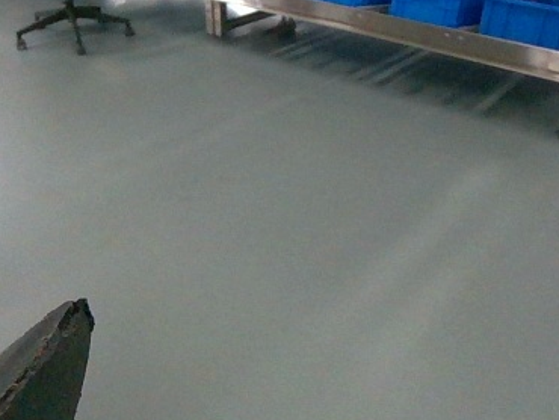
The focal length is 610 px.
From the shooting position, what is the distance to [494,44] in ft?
7.454

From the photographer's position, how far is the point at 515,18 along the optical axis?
2214 mm

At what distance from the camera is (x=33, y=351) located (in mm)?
84

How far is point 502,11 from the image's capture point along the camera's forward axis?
223.3 cm

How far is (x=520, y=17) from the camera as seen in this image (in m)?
2.199

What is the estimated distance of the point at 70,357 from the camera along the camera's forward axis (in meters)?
0.091

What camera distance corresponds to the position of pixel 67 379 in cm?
9.1
